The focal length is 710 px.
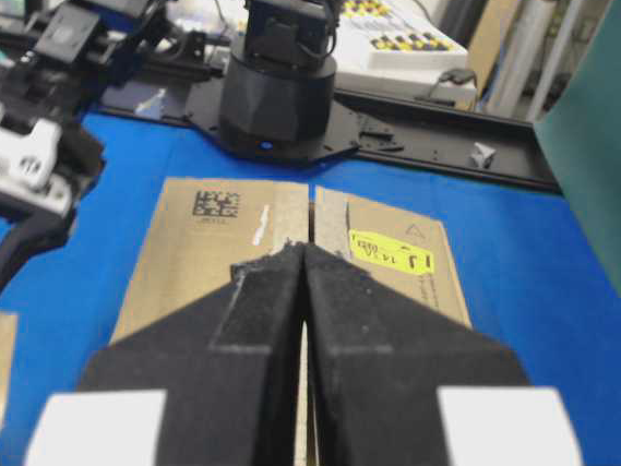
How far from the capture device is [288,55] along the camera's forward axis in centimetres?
72.4

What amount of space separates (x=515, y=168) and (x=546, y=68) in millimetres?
1974

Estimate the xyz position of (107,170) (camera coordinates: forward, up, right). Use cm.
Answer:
(69.6, 6.1, -20.0)

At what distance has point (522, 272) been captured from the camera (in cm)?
69.6

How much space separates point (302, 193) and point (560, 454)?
0.422 meters

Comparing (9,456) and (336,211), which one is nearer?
(9,456)

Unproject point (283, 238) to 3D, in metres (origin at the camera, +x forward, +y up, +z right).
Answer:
(0.455, -0.004, -0.018)

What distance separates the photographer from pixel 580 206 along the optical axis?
2.652 ft

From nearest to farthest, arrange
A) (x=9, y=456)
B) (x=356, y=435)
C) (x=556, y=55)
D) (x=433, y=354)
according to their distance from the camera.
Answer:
(x=356, y=435), (x=433, y=354), (x=9, y=456), (x=556, y=55)

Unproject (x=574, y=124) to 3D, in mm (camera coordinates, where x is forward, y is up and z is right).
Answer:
(864, 131, 320)

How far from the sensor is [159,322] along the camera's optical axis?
111 mm

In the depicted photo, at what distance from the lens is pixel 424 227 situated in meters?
0.515

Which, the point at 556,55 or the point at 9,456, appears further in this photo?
the point at 556,55

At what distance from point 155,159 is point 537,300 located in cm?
40.2

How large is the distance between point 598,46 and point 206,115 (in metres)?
0.467

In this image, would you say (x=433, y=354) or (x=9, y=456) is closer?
(x=433, y=354)

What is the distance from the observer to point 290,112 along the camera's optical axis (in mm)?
758

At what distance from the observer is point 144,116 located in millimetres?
794

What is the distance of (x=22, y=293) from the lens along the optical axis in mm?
532

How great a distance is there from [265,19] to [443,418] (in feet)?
2.166

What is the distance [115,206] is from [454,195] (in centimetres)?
37.2

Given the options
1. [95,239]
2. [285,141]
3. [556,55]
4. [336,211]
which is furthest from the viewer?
[556,55]

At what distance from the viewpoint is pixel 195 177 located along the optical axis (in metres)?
0.719
